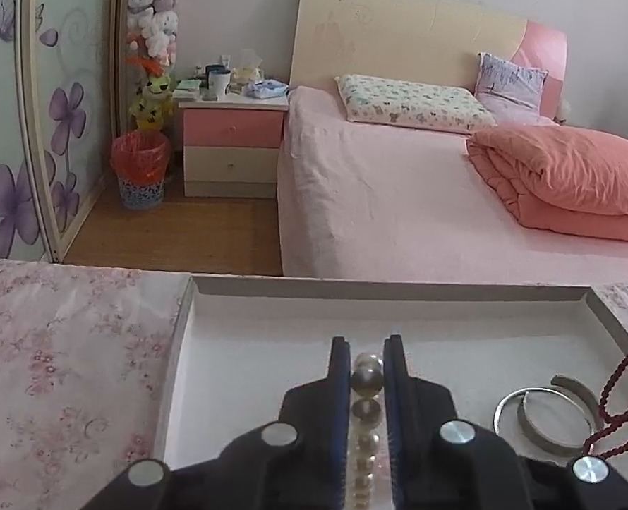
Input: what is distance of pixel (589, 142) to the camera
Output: The camera is 43.6 in from pixel (589, 142).
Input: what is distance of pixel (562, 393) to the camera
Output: The camera is 10.1 in from pixel (562, 393).
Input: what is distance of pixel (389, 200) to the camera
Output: The camera is 44.6 in from pixel (389, 200).
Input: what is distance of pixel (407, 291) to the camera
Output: The camera is 11.9 in from pixel (407, 291).
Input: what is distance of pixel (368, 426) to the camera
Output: The camera is 4.5 in from pixel (368, 426).
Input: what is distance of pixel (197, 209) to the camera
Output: The camera is 71.5 in from pixel (197, 209).
